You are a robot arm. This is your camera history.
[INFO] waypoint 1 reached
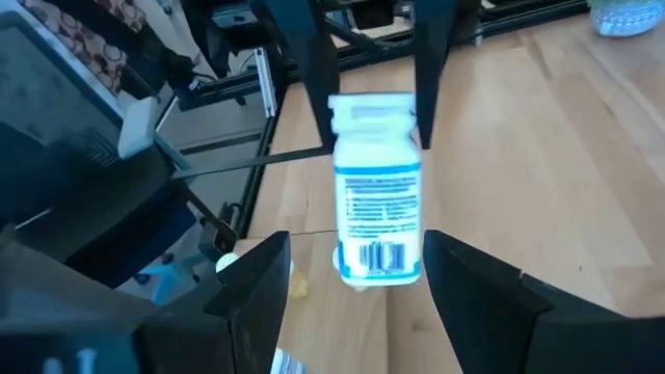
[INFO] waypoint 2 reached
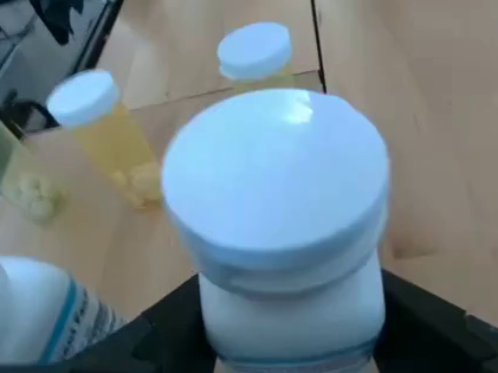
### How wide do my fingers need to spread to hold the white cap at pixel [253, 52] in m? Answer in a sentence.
I'd estimate 0.026 m.

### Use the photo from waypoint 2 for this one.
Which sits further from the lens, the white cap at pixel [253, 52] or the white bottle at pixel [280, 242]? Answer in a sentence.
The white cap, it's more distant.

